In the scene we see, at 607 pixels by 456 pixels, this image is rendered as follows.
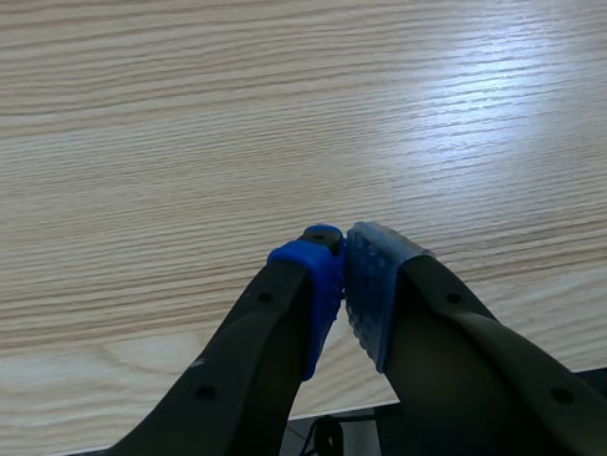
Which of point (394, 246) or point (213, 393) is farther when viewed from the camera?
point (394, 246)

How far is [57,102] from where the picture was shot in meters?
0.203

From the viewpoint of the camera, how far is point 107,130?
199 mm

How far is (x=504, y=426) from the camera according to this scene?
69 millimetres

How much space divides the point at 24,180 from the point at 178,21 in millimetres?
92

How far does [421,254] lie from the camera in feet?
0.335

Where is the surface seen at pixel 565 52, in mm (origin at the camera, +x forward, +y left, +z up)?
(204, -111, 74)

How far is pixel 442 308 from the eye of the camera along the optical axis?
0.286 ft

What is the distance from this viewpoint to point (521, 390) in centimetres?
6.6

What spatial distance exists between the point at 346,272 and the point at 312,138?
0.086 m

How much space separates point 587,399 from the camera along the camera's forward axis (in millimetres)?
65

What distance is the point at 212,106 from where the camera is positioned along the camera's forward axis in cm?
20.1

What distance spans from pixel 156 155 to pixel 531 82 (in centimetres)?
15.7

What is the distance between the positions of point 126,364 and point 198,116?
0.327 ft

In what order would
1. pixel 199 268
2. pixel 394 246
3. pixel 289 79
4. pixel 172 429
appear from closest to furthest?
pixel 172 429
pixel 394 246
pixel 199 268
pixel 289 79

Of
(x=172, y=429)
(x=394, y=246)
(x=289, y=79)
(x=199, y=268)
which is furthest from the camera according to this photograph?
(x=289, y=79)

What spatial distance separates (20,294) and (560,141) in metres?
0.217

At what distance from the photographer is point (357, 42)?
207mm

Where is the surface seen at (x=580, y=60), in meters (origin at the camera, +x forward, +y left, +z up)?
(0.203, -0.116, 0.071)

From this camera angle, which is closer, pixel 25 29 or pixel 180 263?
pixel 180 263

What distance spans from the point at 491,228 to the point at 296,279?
114 millimetres

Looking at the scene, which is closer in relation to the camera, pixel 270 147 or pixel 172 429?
pixel 172 429

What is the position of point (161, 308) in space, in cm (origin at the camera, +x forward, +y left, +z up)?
(17.9, 5.2, -2.9)
